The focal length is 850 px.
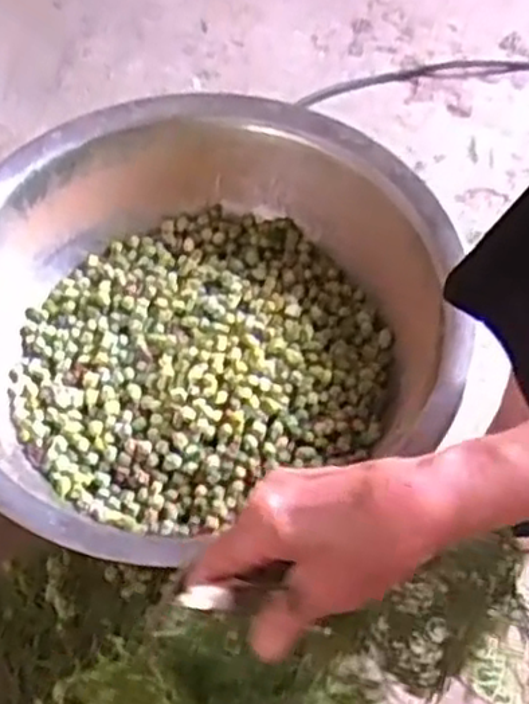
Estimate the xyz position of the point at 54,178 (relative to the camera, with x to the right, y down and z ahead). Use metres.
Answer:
(-0.195, -0.158, 0.780)

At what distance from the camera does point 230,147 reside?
0.815 meters

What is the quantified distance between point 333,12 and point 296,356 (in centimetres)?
52.0

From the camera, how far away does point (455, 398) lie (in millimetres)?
675

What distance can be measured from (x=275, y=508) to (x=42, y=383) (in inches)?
18.13

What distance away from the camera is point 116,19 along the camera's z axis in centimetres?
106.2

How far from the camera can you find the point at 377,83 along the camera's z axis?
1010 millimetres

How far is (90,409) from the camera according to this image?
0.758 meters

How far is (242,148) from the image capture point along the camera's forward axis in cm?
81.5

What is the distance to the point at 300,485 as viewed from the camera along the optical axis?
1.226ft

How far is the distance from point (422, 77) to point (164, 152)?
1.183 feet

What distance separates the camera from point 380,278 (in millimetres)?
802

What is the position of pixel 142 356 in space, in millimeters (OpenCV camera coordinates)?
(-113, 5, 774)

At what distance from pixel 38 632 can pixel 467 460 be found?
0.461m

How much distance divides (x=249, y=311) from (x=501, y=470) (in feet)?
1.521

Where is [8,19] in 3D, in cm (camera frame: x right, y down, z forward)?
(-32.1, -41.2, 106.5)

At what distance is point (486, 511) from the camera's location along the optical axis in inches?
13.49

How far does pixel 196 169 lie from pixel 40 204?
0.154m
